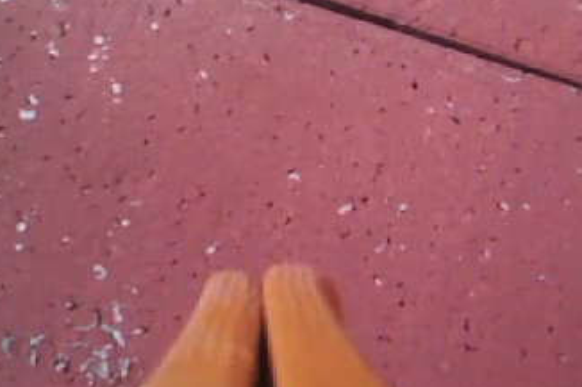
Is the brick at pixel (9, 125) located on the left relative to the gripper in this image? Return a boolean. true
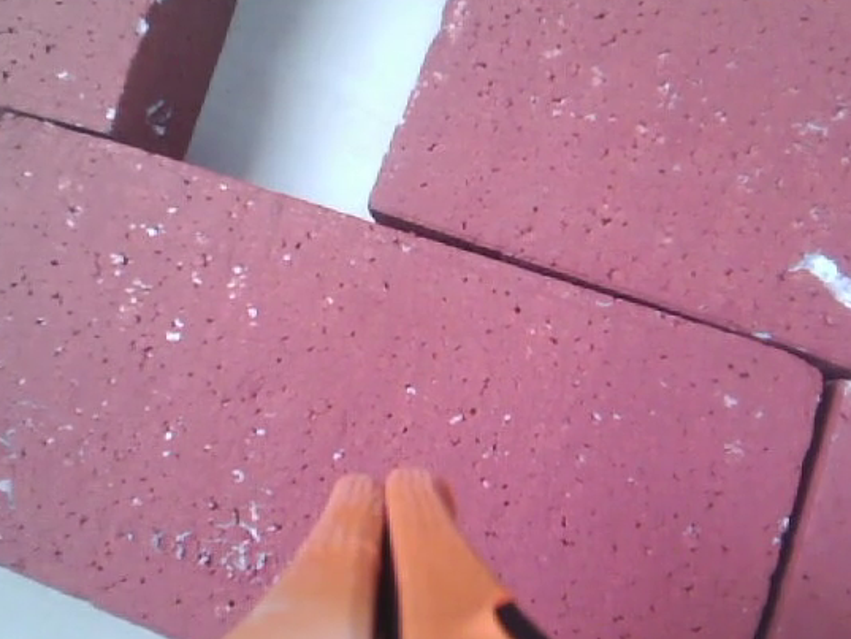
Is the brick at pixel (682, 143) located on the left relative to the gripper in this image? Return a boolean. false
